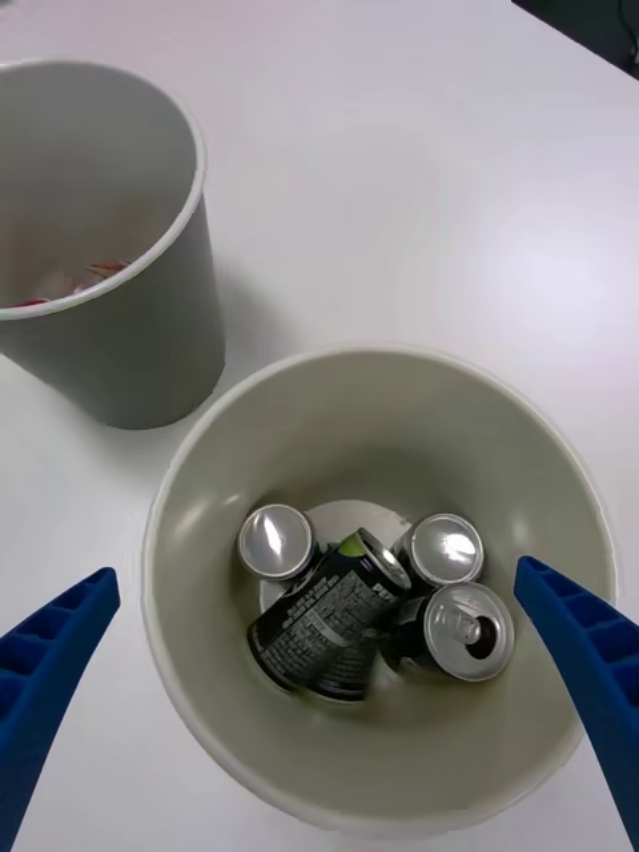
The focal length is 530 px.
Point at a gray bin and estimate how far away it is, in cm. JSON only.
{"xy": [147, 332], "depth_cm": 33.8}
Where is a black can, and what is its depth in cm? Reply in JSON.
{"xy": [321, 619], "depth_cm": 32.1}
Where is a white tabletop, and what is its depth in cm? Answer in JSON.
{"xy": [438, 172], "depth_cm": 60.1}
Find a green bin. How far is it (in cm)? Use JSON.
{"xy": [214, 453], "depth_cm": 26.8}
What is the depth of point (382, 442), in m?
0.351
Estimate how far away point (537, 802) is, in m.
0.383
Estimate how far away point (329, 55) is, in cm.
67.1
